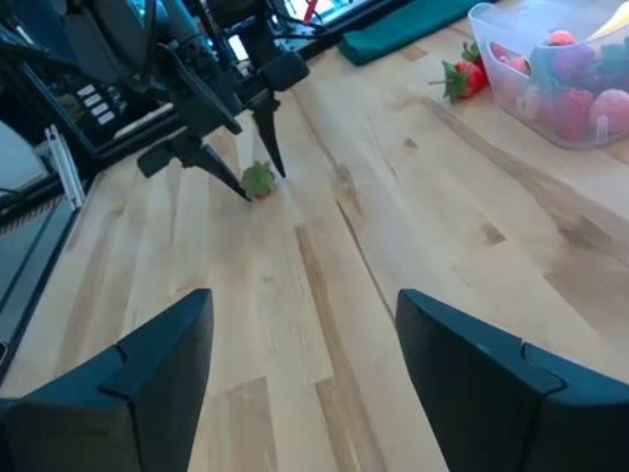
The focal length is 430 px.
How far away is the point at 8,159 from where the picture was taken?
3.202 m

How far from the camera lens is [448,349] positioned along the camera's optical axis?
0.085 m

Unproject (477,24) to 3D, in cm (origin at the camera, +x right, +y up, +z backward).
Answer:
(12.5, 16.3, -33.8)

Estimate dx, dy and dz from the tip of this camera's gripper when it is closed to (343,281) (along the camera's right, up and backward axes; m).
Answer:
(0.019, -0.014, -0.198)

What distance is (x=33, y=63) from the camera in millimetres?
629

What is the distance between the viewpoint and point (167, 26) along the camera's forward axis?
335 millimetres

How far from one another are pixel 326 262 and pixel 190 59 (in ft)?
0.651

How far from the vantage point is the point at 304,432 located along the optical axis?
0.771 ft

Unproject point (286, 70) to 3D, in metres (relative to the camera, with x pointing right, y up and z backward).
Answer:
(-0.026, 0.149, -0.383)

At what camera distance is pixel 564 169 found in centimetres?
30.4

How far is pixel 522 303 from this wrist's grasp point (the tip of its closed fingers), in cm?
17.6

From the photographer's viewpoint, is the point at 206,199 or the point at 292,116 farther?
the point at 292,116

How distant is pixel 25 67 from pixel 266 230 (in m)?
0.525

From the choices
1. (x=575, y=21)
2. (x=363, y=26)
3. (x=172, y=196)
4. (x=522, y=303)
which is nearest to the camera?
(x=522, y=303)

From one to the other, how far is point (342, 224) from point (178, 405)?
28.6 centimetres

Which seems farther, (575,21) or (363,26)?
(363,26)

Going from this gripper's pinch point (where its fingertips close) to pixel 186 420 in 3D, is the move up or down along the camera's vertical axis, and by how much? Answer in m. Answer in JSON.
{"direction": "down", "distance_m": 0.017}

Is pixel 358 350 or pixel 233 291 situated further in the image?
pixel 233 291

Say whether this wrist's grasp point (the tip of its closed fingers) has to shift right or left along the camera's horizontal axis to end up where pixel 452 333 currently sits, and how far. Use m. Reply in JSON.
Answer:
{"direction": "right", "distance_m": 0.025}

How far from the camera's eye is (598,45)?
0.254 m

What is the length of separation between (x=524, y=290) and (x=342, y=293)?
111 mm

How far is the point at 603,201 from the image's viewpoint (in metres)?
0.273

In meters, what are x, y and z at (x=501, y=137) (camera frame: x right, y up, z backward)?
(0.149, 0.080, -0.356)

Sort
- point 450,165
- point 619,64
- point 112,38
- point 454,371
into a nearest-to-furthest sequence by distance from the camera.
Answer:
point 454,371
point 619,64
point 112,38
point 450,165

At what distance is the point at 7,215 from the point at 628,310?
2.979 feet

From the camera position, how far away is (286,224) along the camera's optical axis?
386 millimetres

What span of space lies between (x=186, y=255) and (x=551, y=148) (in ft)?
1.061
